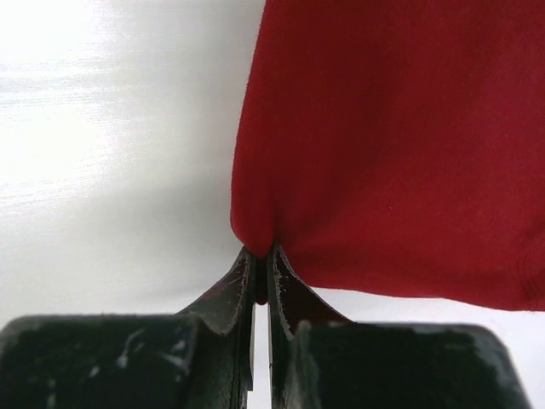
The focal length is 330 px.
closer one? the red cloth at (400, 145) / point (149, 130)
point (149, 130)
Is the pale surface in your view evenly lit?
No, it has bright glare on the left side.
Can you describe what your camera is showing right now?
My dark gripper fingers are closed on the corner of a dark red cloth, above a shiny, pale surface.
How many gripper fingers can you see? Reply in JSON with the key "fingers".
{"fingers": 2}
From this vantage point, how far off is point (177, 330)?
0.033 meters
